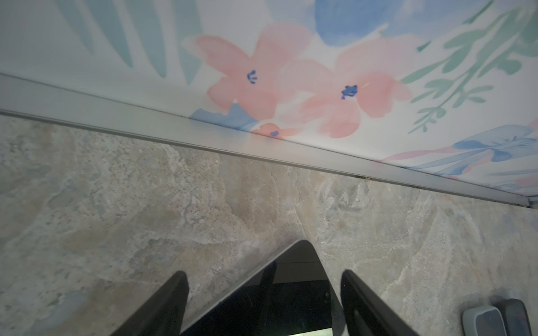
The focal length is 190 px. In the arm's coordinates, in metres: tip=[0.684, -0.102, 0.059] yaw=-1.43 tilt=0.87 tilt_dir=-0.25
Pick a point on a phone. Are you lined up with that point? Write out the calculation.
Phone: at (290, 293)
Going straight down, the gripper lands at: (239, 270)
Error right in the image ≈ 0.033 m
Error up in the image ≈ -0.015 m
Image right, in the arm's axes = (cos(yaw), sin(yaw)) = (cos(-1.43), sin(-1.43)) = (0.140, -0.990)
Image up, in the arm's axes = (-sin(yaw), cos(yaw)) = (0.990, 0.140)
Move = error right * image right + error up * image up = 0.033 * (0.140, -0.990) + (-0.015) * (0.990, 0.140) = (-0.010, -0.035) m
New position = tip + move = (0.684, -0.102) + (-0.010, -0.035) = (0.674, -0.137) m
Distance to move = sqrt((-0.010)^2 + (-0.035)^2) = 0.036 m
Lined up (within 0.02 m)? 0.036 >= 0.02, so no
